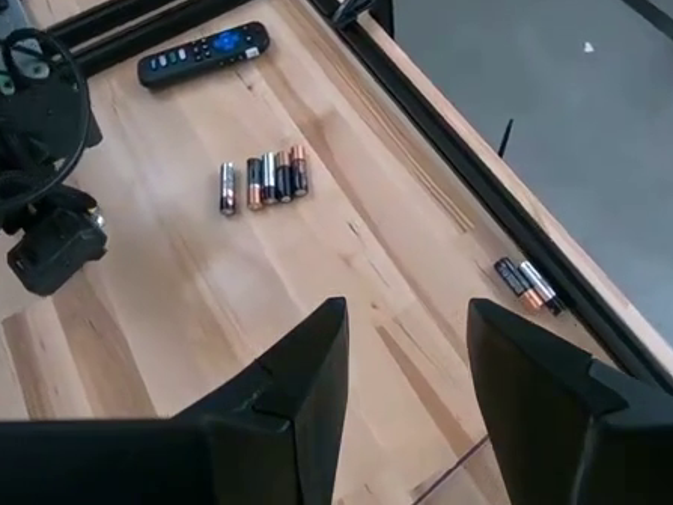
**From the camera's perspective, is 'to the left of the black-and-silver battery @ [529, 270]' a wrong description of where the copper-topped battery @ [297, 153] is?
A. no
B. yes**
A

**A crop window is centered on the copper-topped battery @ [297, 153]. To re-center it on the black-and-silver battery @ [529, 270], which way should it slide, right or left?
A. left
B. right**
B

